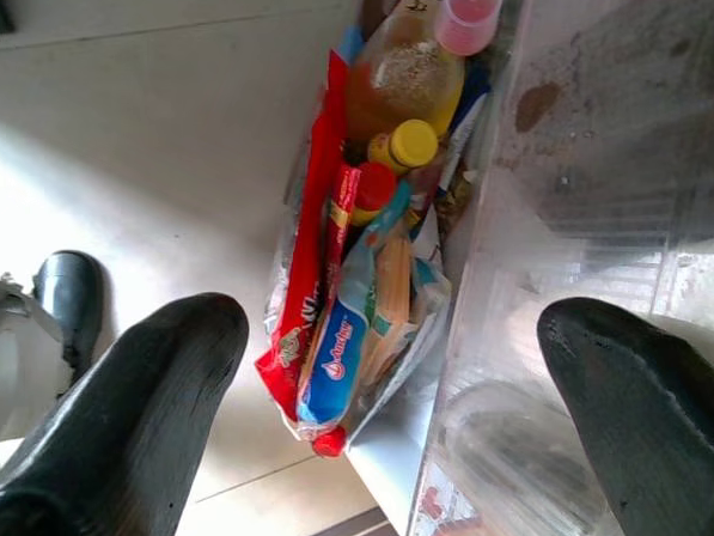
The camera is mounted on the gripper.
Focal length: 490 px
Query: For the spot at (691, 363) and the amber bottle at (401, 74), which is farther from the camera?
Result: amber bottle at (401, 74)
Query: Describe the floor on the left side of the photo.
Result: Light-colored tiles
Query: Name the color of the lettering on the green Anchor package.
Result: The Anchor package is blue, and its lettering is white.
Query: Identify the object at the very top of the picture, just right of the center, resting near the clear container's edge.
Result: It is a pink, translucent plastic cup or cap.
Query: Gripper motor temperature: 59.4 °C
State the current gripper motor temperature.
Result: The gripper motor temperature is 59.4 °C.
